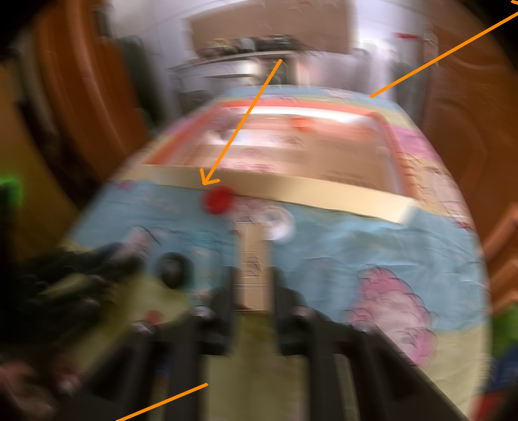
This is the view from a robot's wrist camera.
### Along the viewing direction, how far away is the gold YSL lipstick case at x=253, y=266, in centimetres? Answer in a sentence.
Seen from the camera, the gold YSL lipstick case at x=253, y=266 lies at a depth of 11.6 centimeters.

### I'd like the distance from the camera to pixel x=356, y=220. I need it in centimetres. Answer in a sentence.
The range from the camera to pixel x=356, y=220 is 16.2 centimeters.

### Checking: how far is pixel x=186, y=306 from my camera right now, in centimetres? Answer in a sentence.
Pixel x=186, y=306 is at a depth of 13.5 centimeters.

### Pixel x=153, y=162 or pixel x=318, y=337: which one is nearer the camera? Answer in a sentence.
Of pixel x=153, y=162 and pixel x=318, y=337, the camera is closer to pixel x=318, y=337.

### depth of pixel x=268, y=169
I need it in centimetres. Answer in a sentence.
The range from the camera to pixel x=268, y=169 is 22.5 centimeters.

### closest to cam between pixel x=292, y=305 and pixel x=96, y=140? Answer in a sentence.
Depth-wise, of pixel x=292, y=305 and pixel x=96, y=140, the nearer is pixel x=292, y=305.

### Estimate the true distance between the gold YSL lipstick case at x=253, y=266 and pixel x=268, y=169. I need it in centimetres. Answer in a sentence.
A string stretched from the gold YSL lipstick case at x=253, y=266 to pixel x=268, y=169 would measure 14.1 centimeters.

